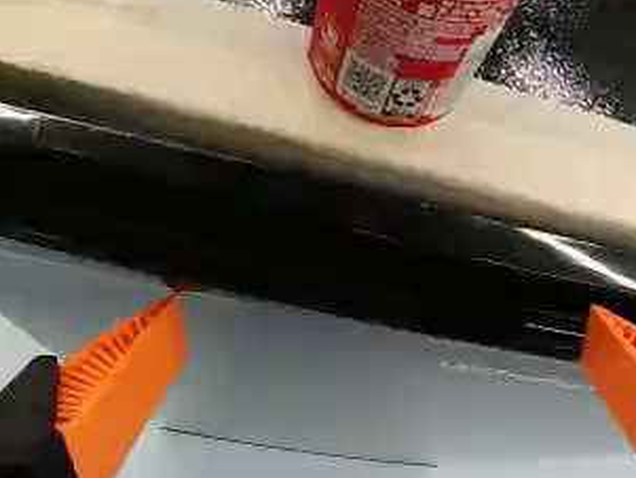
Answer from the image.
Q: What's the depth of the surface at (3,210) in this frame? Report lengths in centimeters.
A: It's about 15.6 centimeters away.
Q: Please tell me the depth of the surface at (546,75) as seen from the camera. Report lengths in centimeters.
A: 20.2 centimeters, roughly.
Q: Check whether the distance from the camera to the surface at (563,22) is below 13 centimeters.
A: no
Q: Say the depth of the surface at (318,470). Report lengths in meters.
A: The camera is 0.880 meters from the surface at (318,470).
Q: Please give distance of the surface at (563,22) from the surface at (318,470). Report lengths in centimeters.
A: It's about 82.8 centimeters.
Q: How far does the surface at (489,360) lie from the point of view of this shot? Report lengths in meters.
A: 0.180 meters.
